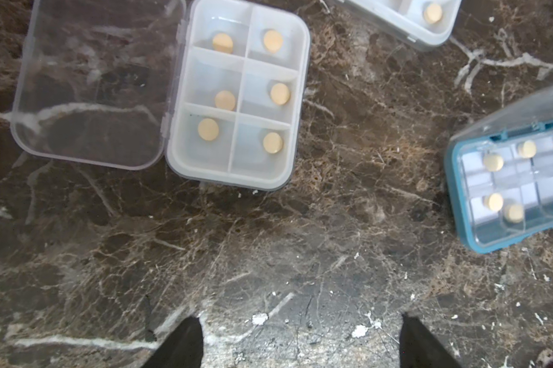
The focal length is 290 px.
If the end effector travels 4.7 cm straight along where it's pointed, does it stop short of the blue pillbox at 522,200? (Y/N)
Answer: Y
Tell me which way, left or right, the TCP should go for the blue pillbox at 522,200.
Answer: right
